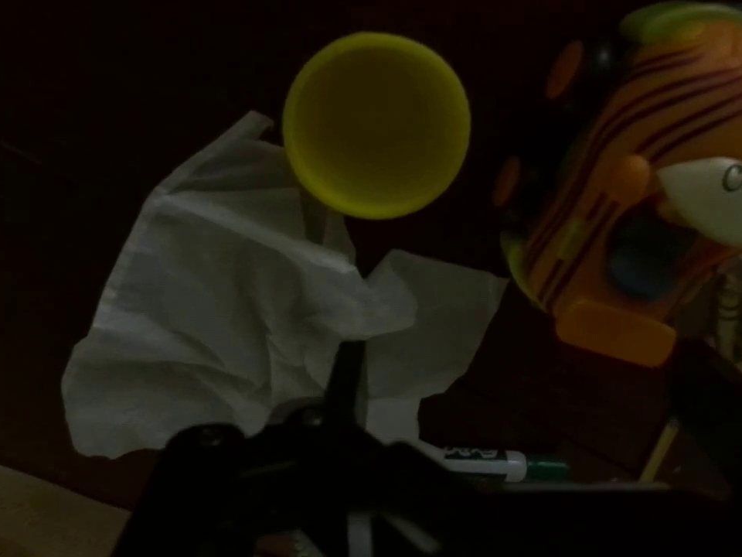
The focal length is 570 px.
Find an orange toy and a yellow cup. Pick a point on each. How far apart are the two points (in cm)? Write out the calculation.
Orange toy: at (692, 169), depth ~ 17.1 cm
Yellow cup: at (376, 114), depth ~ 20.0 cm
Difference across the image ~ 10.0 cm
Depth difference = 20.0 - 17.1 = 2.9 cm
Total distance = sqrt(difference across the image**2 + depth difference**2) = sqrt(10.0**2 + 2.9**2) = 10.4 cm
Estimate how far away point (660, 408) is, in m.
0.317
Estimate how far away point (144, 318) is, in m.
0.227
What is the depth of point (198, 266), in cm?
22.2
